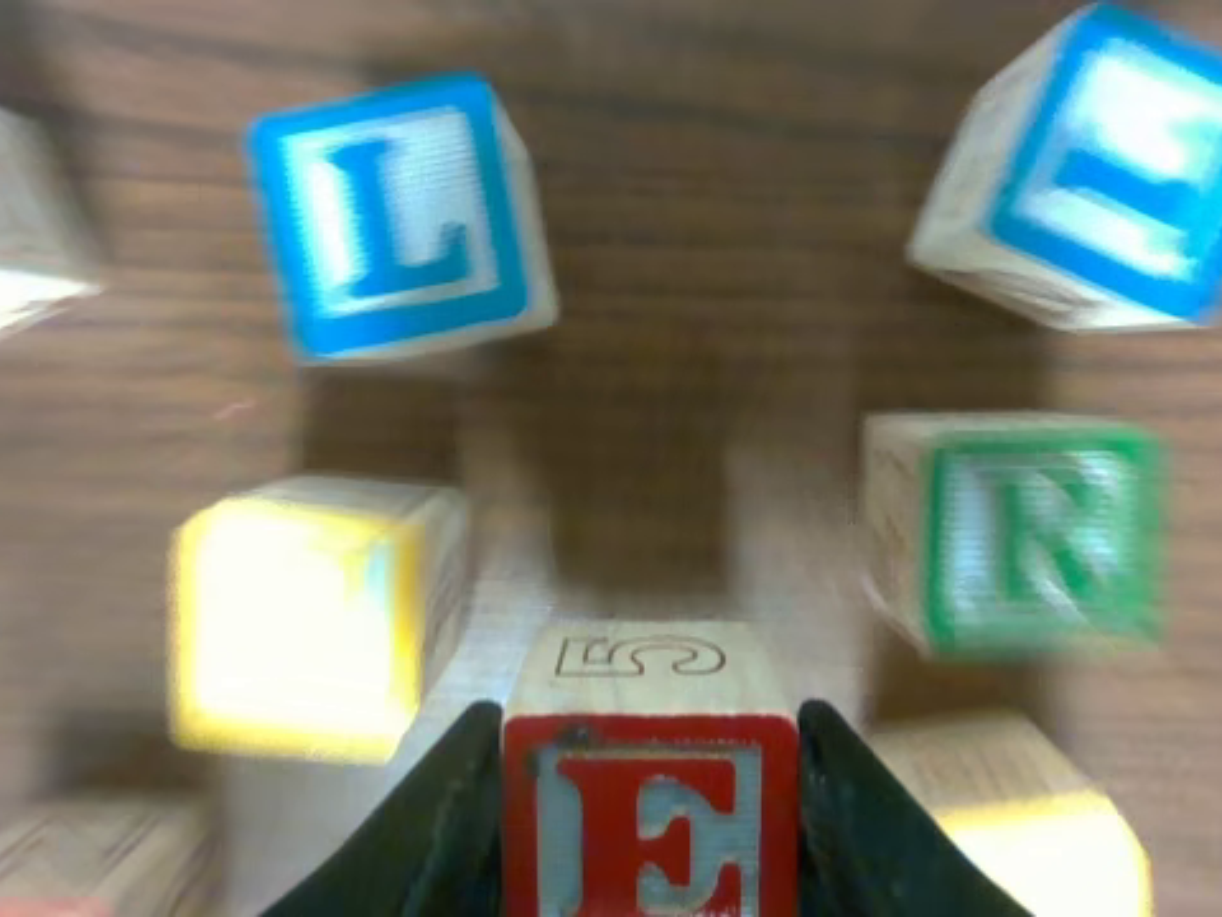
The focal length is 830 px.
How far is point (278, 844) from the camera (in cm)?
14.5
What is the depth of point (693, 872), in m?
0.08
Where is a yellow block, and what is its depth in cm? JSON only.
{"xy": [319, 561], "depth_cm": 10.8}
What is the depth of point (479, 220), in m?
0.10
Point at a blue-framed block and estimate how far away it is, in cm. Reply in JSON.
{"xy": [393, 182], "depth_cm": 10.2}
